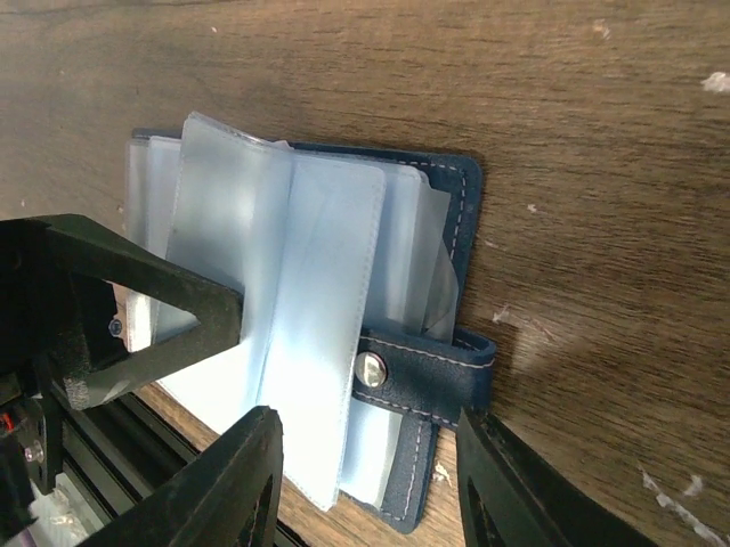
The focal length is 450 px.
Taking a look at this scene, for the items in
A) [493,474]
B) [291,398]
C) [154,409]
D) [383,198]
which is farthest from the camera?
[154,409]

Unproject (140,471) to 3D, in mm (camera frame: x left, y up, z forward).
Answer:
(116, -104, 231)

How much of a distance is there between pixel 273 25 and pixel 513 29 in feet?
0.260

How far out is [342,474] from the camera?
123 millimetres

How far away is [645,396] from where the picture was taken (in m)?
0.088

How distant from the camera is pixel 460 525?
0.117 meters

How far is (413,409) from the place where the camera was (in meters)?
0.108

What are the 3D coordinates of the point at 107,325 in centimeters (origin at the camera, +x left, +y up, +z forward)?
(8.9, -1.8, 15.4)

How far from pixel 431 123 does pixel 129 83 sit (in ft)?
0.513

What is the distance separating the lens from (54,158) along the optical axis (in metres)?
0.258

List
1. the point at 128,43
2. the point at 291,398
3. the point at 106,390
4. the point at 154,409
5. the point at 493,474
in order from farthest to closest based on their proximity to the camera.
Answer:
the point at 154,409, the point at 128,43, the point at 106,390, the point at 291,398, the point at 493,474

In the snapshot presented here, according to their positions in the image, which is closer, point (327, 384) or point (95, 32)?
point (327, 384)

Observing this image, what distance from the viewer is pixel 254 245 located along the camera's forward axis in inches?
4.73

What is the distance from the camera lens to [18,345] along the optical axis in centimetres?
14.6

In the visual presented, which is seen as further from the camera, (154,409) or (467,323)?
(154,409)

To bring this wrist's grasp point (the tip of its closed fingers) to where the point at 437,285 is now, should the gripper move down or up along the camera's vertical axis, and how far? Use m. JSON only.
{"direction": "up", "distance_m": 0.032}

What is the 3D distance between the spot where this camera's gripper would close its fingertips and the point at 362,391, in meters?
0.019

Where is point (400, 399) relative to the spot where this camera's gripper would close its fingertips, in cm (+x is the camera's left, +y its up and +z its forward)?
(-0.8, 0.4, 1.4)

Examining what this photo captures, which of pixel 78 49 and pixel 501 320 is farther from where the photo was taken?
pixel 78 49

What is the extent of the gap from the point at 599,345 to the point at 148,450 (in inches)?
8.85

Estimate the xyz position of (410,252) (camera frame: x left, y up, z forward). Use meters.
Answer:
(-0.011, 0.005, 0.102)

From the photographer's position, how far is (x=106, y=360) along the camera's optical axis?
151 millimetres

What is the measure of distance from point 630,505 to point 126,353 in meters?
0.156

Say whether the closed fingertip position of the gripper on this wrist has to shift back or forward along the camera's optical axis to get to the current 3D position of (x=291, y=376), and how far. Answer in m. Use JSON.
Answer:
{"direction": "forward", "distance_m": 0.026}

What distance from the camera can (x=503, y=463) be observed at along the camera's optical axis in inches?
2.65
